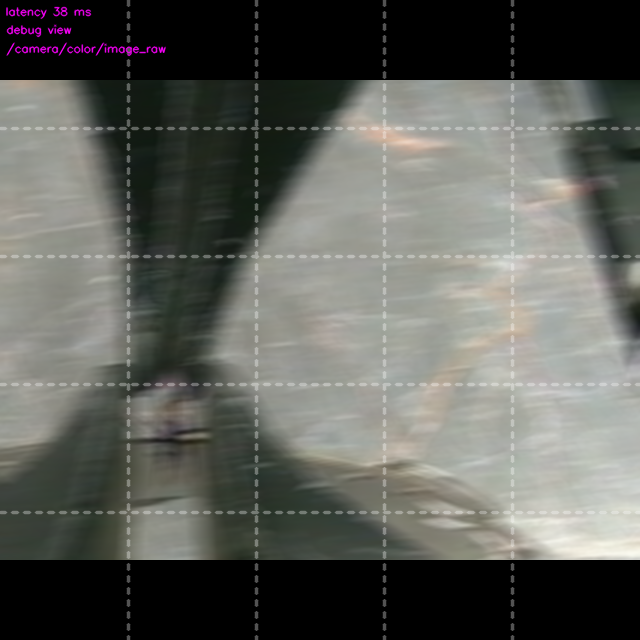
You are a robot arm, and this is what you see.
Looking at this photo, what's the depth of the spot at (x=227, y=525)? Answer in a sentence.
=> It's 9.1 cm away.
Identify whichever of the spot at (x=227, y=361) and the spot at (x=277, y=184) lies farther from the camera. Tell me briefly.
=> Looks like the spot at (x=227, y=361).
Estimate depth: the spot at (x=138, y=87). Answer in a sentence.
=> I'd estimate 9.8 cm.
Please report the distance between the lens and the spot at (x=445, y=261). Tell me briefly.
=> Roughly 40.6 cm.
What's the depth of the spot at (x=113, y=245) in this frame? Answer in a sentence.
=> I'd say 41.4 cm.
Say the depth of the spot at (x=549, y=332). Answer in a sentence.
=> I'd estimate 38.8 cm.
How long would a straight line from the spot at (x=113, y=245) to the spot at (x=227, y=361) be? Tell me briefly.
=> Approximately 8.4 cm.
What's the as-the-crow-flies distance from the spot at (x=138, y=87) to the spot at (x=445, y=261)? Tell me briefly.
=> Roughly 31.6 cm in a straight line.
